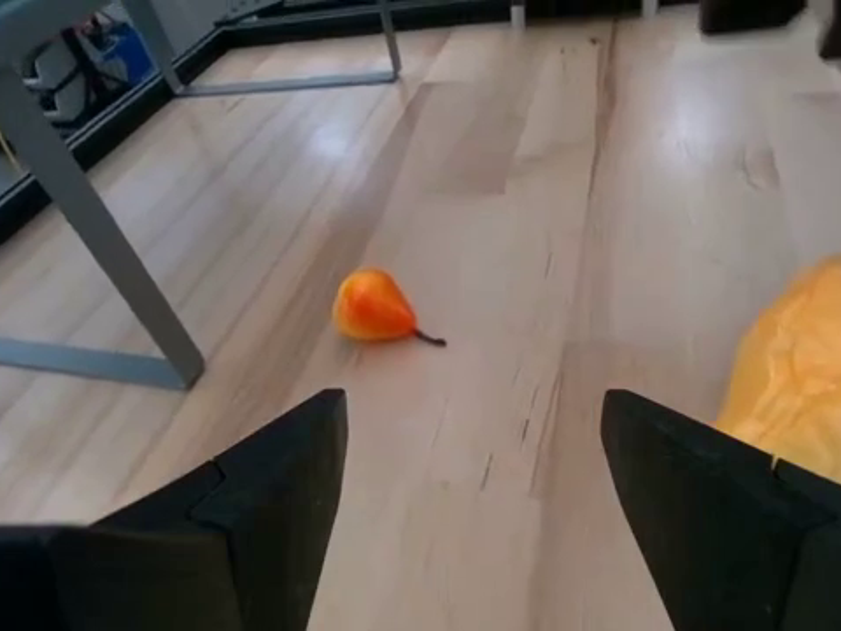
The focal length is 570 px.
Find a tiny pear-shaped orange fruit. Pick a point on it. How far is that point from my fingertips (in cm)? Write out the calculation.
Where the fingertips would meet: at (479, 420), depth ≈ 11.0 cm
Tiny pear-shaped orange fruit: at (374, 314), depth ≈ 24.3 cm
Forward = object depth - fingertip depth = 24.3 - 11.0 = 13.3 cm
Right of the fingertips ≈ -3.3 cm
Down from the fingertips ≈ -2.2 cm
Total distance = √(forward² + right² + down²) = √(13.3² + (-3.3)² + (-2.2)²) = 13.9 cm
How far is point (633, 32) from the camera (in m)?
0.44
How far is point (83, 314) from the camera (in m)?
0.32
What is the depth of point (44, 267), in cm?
35.8
